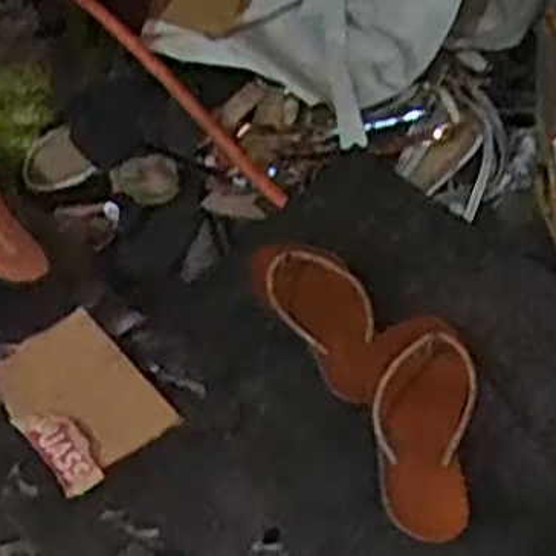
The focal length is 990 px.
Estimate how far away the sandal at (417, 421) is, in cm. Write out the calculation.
Edge pixels: (431, 330), (418, 540)
Actual size ≈ 18.1 cm
Apparent size = √((431 - 418)² + (540 - 330)²) = 210 px
Depth = focal length · actual size / apparent size = 990 · 18.1 / 210 = 85.3 cm
